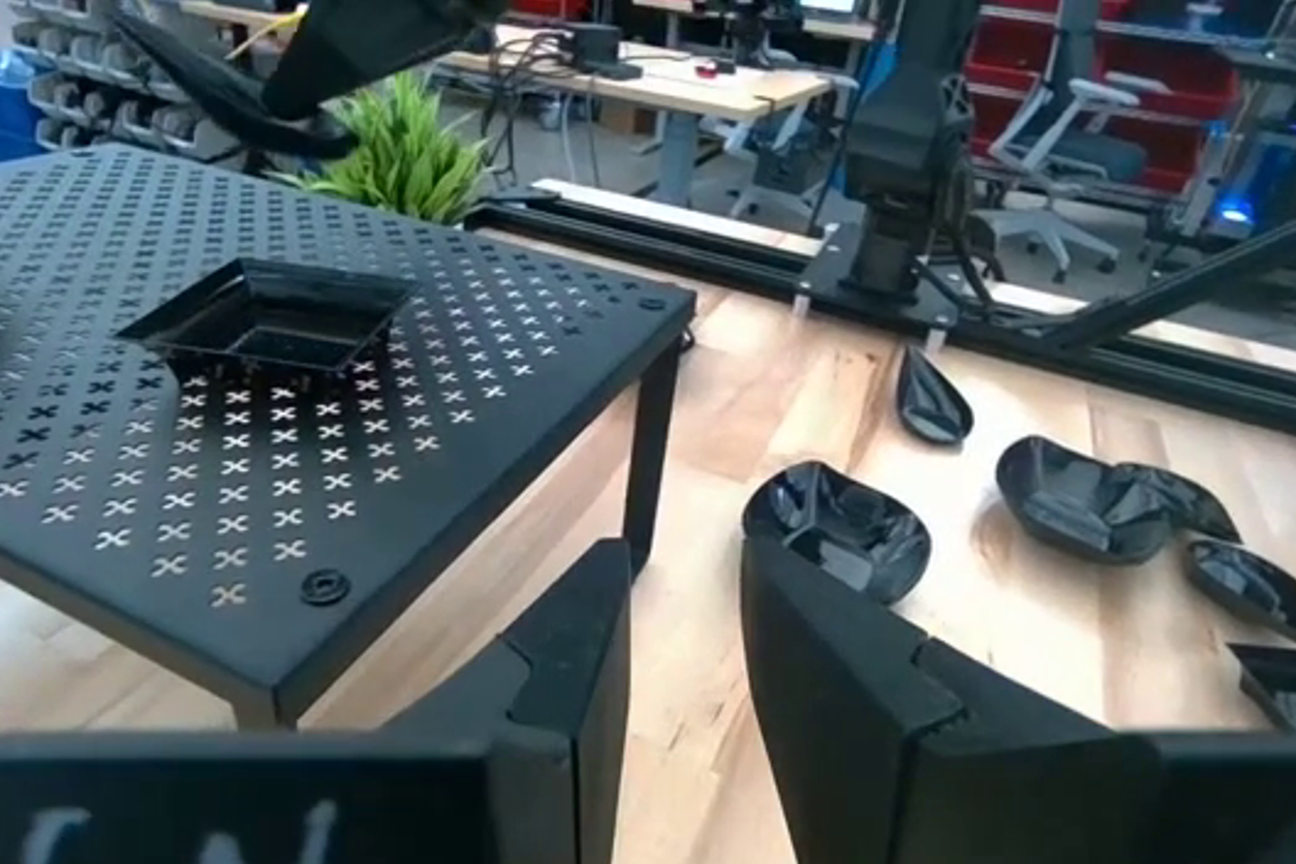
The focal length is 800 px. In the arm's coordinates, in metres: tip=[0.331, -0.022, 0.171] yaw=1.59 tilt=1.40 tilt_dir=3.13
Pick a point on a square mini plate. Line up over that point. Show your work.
Square mini plate: at (276, 320)
Going straight down, the gripper lands at: (643, 769)
Gap right in the picture: about -0.113 m
Gap up in the picture: about 0.149 m
Picture right, in the arm's axes = (cos(yaw), sin(yaw)) = (cos(1.59), sin(1.59)) = (-0.019, 1.000)
Picture up, in the arm's axes = (-sin(yaw), cos(yaw)) = (-1.000, -0.019)
Move = gap right * picture right + gap up * picture up = -0.113 * (-0.019, 1.000) + 0.149 * (-1.000, -0.019) = (-0.147, -0.116) m
Goal = tip + move = (0.331, -0.022) + (-0.147, -0.116) = (0.184, -0.138) m
Length of the move = sqrt((-0.147)^2 + (-0.116)^2) = 0.187 m
Lined up before moving (within 0.02 m)? 0.187 >= 0.02, so no
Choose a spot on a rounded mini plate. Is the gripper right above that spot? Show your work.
Rounded mini plate: at (843, 524)
Going straight down, the gripper lands at: (643, 769)
Gap right in the picture: about 0.119 m
Gap up in the picture: about 0.226 m
Picture right, in the arm's axes = (cos(yaw), sin(yaw)) = (cos(1.59), sin(1.59)) = (-0.019, 1.000)
Picture up, in the arm's axes = (-sin(yaw), cos(yaw)) = (-1.000, -0.019)
Move = gap right * picture right + gap up * picture up = 0.119 * (-0.019, 1.000) + 0.226 * (-1.000, -0.019) = (-0.228, 0.115) m
Goal = tip + move = (0.331, -0.022) + (-0.228, 0.115) = (0.103, 0.093) m
Length of the move = sqrt((-0.228)^2 + 0.115^2) = 0.255 m
Lined up (within 0.02 m)? 0.255 >= 0.02, so no
